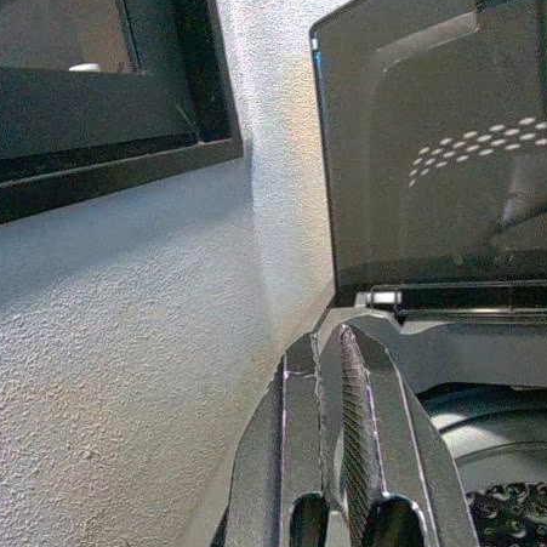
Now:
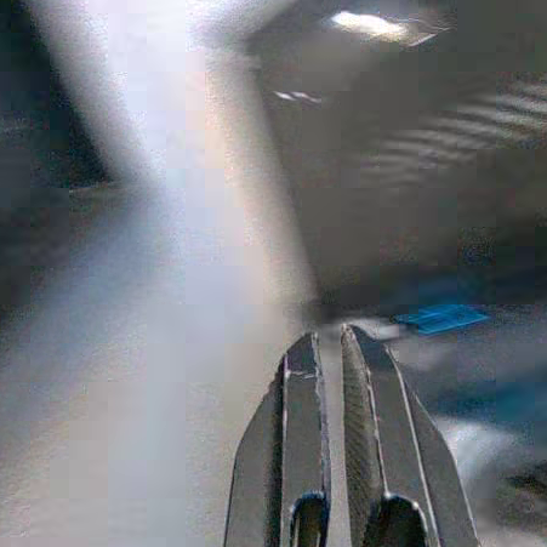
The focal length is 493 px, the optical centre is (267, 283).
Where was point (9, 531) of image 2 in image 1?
[89, 332]
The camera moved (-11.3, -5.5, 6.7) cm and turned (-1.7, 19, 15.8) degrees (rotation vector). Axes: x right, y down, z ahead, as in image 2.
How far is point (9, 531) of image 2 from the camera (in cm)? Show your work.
Match in image 1: (89, 332)
Lens distortion: small
Without the rotation = (89, 332) rotated by (1.7, -19, -15.8) degrees = (-102, 407)
Shift in y = 407 − 531 = -124 px
Pixels from centre = 407 − 283 = 124 px
Depth = (focal length × move down − pixels from centre × move ahead) ÷ shift = (493 × (-5.5) − 124 × 6.7) ÷ (-124) = (-2711.5 − 830.8) ÷ (-124) = -3542.3 ÷ (-124) = 28.6 cm
